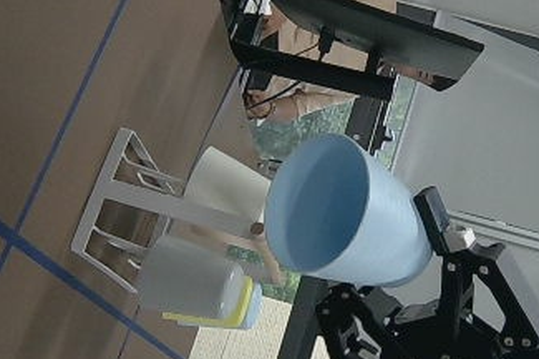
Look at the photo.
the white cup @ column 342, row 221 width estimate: 10.4 centimeters
